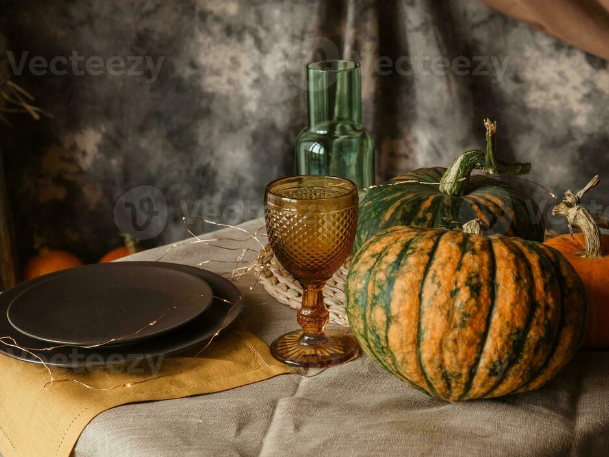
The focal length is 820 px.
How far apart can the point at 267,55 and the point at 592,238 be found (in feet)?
4.54

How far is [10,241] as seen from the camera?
7.87 feet

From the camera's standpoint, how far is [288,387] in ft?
3.07

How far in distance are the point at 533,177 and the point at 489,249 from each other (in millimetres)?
1199

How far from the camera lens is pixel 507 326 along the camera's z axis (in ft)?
2.66

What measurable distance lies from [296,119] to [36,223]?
36.2 inches

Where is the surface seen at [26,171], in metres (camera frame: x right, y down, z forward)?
(-0.83, -0.17, 2.53)

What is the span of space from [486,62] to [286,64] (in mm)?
538

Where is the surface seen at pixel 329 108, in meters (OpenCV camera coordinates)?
(0.04, -0.20, 1.37)

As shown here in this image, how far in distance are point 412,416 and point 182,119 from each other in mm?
1655

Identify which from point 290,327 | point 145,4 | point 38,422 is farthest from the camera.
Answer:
point 145,4

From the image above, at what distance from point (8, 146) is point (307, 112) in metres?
0.92

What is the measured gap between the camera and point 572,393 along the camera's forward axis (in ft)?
2.95

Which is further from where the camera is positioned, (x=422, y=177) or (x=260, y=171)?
(x=260, y=171)

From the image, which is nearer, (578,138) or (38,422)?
(38,422)

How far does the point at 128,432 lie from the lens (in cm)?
84

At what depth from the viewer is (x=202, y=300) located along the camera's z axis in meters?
1.03

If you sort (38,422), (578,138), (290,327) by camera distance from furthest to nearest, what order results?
(578,138) > (290,327) > (38,422)

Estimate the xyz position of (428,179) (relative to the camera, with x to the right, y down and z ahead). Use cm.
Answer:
(18, -7, 117)

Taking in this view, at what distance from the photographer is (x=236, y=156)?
7.59 feet

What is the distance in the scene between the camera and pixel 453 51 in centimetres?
199

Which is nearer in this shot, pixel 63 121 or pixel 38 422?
pixel 38 422

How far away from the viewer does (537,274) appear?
83cm
